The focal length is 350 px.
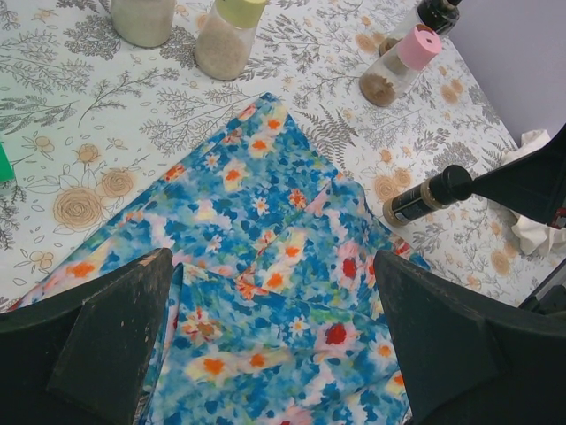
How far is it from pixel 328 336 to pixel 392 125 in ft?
1.116

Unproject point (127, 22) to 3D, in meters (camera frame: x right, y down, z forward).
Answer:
(-0.156, -0.203, 0.362)

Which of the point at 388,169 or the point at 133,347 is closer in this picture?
the point at 133,347

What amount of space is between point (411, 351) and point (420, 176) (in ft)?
1.456

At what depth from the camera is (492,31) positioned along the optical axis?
26.23 inches

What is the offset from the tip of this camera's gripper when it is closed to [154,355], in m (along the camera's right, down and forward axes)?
(-0.091, 0.088, 0.111)

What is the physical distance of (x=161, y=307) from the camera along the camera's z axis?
13.8cm

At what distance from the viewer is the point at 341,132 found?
18.59 inches

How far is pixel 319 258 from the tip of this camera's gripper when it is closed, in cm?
23.5

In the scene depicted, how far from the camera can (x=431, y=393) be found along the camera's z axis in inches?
3.81

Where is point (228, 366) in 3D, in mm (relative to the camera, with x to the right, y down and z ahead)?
(-39, 122, 281)

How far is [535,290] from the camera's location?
0.532 meters

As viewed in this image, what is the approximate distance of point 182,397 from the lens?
263 mm

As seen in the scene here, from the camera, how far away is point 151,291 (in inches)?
4.98

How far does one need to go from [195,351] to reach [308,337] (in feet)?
0.338

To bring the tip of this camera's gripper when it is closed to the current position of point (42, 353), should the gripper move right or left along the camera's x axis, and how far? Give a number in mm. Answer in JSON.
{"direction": "left", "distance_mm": 46}

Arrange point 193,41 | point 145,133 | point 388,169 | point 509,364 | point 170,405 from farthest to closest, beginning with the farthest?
1. point 388,169
2. point 193,41
3. point 145,133
4. point 170,405
5. point 509,364

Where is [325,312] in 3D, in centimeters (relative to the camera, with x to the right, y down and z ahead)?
(4.7, 9.2, 33.1)

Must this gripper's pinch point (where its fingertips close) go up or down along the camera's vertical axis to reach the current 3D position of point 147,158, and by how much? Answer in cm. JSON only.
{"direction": "up", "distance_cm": 7.6}

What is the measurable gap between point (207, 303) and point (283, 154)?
20.4cm

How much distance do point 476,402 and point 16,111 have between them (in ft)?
1.292

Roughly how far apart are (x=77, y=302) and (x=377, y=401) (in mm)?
328

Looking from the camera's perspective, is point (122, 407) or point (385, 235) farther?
point (385, 235)

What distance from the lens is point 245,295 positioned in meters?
0.317

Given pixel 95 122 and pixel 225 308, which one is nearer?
pixel 225 308

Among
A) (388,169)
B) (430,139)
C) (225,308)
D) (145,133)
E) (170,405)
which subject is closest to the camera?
(170,405)

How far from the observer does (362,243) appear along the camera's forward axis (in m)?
0.403
